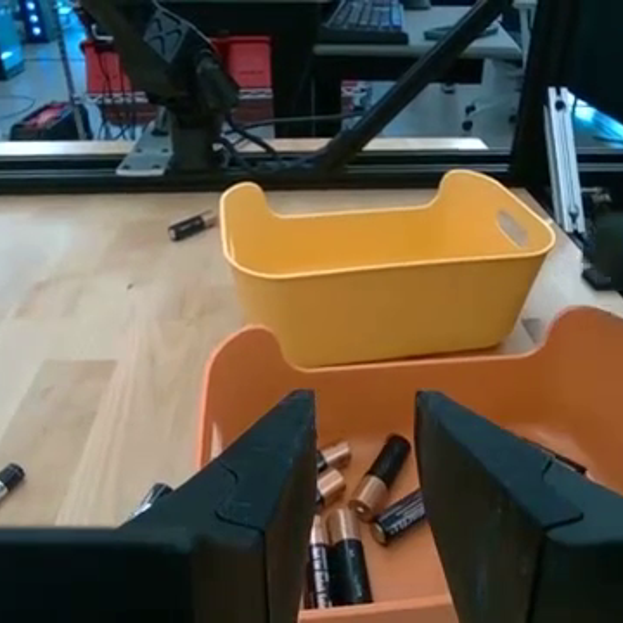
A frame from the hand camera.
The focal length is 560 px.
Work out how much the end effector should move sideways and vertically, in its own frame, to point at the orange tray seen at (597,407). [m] right by 0.128, then down by 0.084
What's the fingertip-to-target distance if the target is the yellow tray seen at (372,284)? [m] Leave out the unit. 0.213
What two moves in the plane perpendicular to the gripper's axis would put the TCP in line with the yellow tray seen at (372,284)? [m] right by 0.016, then down by 0.036
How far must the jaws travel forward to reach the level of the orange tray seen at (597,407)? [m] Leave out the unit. 0.154
